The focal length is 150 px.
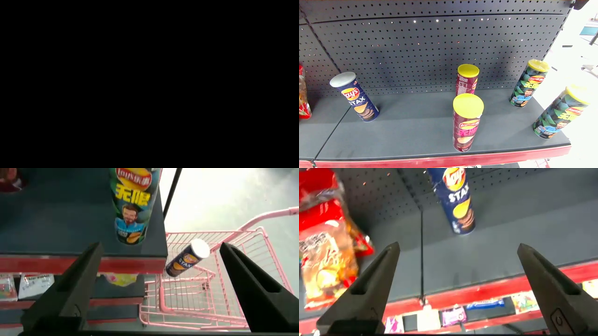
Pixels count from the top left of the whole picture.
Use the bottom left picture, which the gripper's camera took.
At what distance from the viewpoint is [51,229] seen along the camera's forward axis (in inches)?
12.24

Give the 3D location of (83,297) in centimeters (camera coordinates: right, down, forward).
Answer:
(-3.7, 2.5, 8.6)

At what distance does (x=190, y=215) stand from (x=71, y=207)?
1563mm

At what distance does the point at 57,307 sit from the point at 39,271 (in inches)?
11.54

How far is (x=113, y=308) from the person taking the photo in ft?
3.32

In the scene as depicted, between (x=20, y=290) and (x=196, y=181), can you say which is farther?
(x=196, y=181)

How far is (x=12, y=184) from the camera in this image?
1.074 feet

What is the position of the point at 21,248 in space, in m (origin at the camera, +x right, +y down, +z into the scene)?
(-0.237, -0.009, 0.283)

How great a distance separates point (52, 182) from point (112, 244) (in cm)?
23.8

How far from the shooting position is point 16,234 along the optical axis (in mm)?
295

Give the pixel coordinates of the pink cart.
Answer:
[266, 237]

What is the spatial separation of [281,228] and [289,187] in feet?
3.04

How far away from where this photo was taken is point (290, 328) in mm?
61

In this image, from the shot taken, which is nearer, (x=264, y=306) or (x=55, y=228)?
(x=264, y=306)

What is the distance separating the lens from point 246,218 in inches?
72.58

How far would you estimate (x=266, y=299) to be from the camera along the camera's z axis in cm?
7.2

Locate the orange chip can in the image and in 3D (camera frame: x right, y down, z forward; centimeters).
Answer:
[187,259], at (13.2, 2.3, 52.1)

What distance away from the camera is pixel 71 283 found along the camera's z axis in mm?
81

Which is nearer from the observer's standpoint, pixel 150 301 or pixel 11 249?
pixel 11 249
